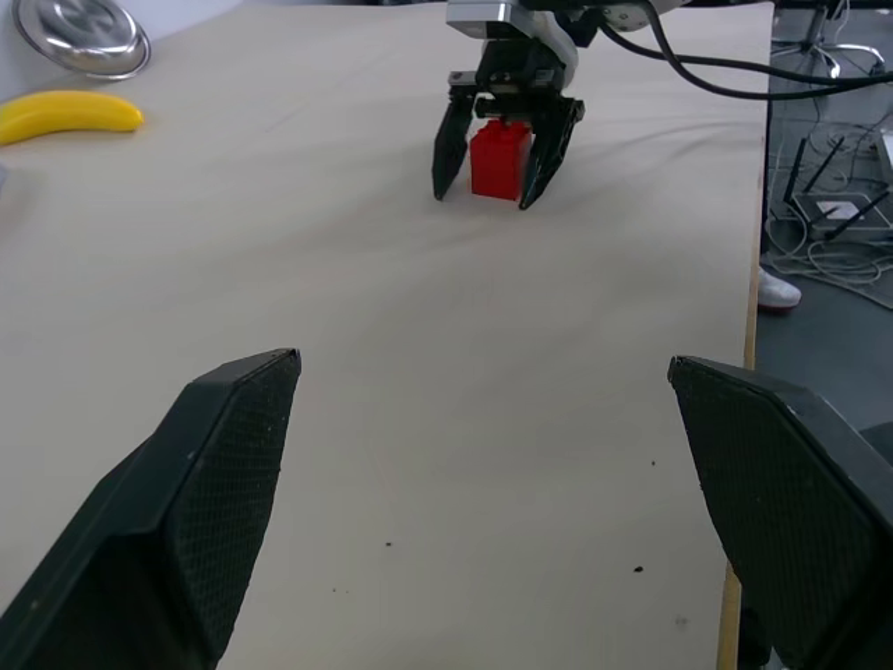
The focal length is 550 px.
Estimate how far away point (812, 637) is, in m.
0.064
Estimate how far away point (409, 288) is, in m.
0.304
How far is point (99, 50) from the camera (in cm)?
65.4
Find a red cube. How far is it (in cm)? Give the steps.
Location: (501, 157)
Edge pixels: (490, 196), (503, 120)
Size in the image = sqrt((503 - 490)^2 + (196 - 120)^2) = 77 px
Actual size: about 4.9 cm
Distance = focal length * actual size / size in the image = 550 * 4.9 / 77 = 35.0 cm
